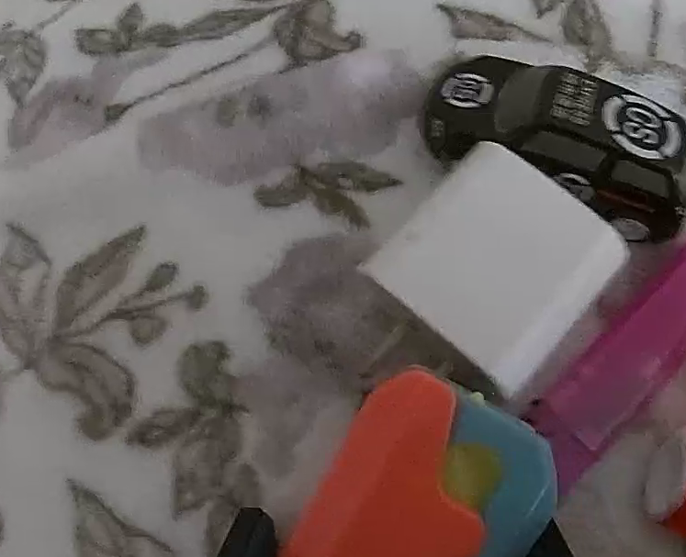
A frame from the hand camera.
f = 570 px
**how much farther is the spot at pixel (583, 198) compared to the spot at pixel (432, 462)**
~3.9 centimeters.

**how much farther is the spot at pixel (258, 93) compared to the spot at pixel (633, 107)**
~3.0 centimeters.

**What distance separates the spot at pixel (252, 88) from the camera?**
~14.8 centimeters.

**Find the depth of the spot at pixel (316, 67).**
~14.9 centimeters.

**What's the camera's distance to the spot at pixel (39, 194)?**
~15.8 centimeters.

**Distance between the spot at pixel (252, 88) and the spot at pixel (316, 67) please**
~1.8 centimeters.

